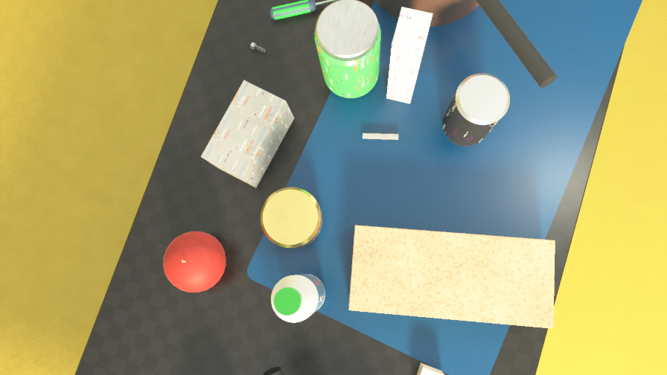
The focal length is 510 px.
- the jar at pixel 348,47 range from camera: 62 centimetres
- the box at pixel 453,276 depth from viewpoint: 67 centimetres
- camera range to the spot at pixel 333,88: 74 centimetres
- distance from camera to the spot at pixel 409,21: 57 centimetres
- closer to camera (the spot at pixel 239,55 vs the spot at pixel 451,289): The spot at pixel 451,289
